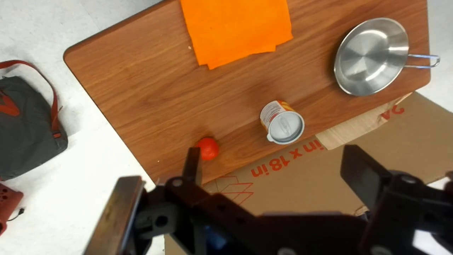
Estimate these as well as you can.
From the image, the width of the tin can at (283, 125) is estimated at 2.5 inches.
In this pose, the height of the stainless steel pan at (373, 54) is 0.6 inches.
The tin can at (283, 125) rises 2.3 inches from the table.
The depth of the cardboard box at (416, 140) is 19.5 inches.
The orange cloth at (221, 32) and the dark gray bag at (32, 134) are 40.1 inches apart.
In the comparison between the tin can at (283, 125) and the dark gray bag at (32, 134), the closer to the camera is the tin can.
